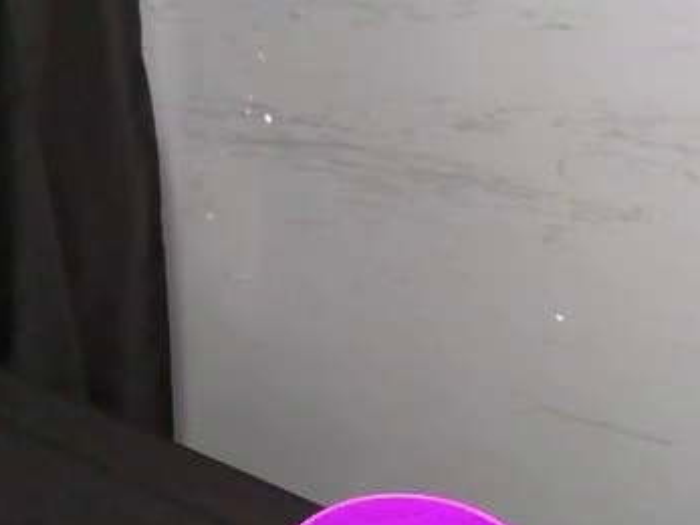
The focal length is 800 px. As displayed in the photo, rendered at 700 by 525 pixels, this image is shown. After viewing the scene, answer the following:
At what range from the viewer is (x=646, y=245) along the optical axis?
2.033 ft

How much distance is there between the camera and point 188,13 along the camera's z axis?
0.833 m

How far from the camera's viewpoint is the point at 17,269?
2.730 feet

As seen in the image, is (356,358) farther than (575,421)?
Yes

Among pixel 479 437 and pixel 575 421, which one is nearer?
pixel 575 421

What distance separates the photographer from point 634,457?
66.1 cm

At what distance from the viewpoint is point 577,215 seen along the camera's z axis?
646 mm

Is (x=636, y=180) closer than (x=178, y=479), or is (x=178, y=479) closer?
(x=178, y=479)

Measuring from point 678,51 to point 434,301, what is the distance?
293 mm

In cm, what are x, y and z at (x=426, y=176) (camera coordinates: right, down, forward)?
(6.8, -7.5, 71.9)

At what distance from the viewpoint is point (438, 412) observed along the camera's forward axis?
0.769 m

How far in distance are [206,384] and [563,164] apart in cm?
51.4

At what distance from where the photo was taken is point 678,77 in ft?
1.911

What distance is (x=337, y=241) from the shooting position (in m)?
0.792

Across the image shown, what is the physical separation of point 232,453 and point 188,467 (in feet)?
1.472

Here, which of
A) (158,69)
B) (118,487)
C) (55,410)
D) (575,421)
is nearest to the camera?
(118,487)

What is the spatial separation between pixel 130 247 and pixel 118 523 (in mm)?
446

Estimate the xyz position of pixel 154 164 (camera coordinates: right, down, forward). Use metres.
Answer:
(-0.206, -0.101, 0.851)

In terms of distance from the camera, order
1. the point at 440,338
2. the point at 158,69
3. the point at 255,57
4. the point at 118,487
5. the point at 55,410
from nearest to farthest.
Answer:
the point at 118,487 → the point at 55,410 → the point at 440,338 → the point at 255,57 → the point at 158,69

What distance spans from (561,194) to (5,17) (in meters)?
0.541

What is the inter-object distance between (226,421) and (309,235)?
0.280 metres

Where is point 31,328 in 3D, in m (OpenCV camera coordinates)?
(-0.342, 0.071, 0.849)

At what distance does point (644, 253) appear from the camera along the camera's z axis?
0.622 meters
